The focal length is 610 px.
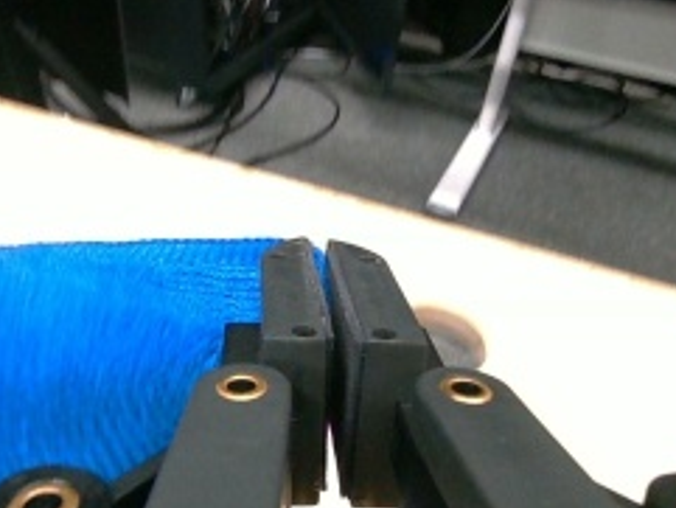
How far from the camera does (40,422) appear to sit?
0.348 feet

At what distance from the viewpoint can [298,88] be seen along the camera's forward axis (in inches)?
68.13

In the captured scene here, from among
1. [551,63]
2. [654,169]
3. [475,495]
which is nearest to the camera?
[475,495]

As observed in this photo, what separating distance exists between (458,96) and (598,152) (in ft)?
1.308

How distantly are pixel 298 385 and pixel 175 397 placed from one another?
4.1 centimetres

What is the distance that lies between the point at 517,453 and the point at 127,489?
40 millimetres

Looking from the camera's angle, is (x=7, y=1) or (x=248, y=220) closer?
(x=248, y=220)

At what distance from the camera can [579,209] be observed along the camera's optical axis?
55.81 inches

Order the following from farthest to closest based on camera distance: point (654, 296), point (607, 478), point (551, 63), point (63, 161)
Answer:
1. point (551, 63)
2. point (63, 161)
3. point (654, 296)
4. point (607, 478)

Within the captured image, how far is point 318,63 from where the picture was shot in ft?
6.056

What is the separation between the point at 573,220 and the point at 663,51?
37.6 cm

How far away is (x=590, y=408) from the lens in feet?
0.927

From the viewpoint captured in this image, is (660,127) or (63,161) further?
(660,127)

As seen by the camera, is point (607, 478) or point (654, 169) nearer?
point (607, 478)

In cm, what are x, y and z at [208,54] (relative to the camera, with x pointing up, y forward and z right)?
(49.4, 149.7, -32.2)

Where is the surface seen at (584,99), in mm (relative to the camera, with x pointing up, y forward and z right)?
(423, 1770, 670)

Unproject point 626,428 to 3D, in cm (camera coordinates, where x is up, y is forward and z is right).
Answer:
(-7.6, 27.7, 12.4)

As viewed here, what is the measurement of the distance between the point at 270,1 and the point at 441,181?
76.7 cm

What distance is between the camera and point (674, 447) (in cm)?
27.2

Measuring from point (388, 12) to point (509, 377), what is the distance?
1.260 meters

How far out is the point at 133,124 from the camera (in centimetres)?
152.2

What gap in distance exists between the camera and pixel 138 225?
349mm

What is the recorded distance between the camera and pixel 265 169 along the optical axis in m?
1.446
